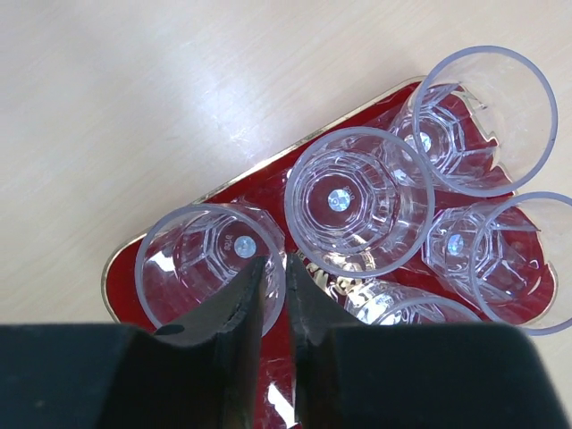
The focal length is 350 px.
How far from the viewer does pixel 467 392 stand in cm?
3.0

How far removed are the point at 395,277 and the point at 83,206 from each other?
0.647 ft

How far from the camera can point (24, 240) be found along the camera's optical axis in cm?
21.5

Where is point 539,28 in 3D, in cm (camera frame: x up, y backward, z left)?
(11.8, -21.8, -15.7)

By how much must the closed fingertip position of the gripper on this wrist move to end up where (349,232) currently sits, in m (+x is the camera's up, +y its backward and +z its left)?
(0.010, -0.063, -0.042)

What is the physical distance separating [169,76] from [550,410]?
22.9 centimetres

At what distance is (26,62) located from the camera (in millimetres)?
210

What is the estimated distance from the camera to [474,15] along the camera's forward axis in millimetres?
216

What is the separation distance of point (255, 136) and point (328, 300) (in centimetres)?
14.5

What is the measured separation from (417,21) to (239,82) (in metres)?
0.12

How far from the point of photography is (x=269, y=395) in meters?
0.22

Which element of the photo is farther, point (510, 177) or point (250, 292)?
point (510, 177)

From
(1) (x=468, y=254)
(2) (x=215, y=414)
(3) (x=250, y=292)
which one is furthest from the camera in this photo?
(1) (x=468, y=254)

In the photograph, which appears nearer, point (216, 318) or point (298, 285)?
point (216, 318)

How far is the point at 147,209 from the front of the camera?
0.22 metres

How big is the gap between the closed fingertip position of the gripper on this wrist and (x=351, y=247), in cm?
7.6

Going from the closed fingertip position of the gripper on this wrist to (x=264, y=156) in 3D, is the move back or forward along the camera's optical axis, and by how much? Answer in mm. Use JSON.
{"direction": "forward", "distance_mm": 67}

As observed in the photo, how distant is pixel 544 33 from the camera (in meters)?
0.22

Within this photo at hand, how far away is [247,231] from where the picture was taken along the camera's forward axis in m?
0.20

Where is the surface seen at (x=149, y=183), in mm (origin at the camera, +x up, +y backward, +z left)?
(20, -215, 84)

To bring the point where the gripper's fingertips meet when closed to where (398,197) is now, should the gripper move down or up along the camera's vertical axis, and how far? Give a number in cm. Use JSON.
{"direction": "up", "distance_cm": 3.0}

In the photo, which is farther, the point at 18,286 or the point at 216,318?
the point at 18,286

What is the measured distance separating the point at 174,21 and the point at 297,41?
75 mm

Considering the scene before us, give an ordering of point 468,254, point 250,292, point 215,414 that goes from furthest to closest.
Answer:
point 468,254
point 250,292
point 215,414

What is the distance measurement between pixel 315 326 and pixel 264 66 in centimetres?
18.1

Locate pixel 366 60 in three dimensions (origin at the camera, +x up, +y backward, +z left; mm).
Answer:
(96, -216, -49)

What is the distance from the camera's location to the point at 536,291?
0.722 ft
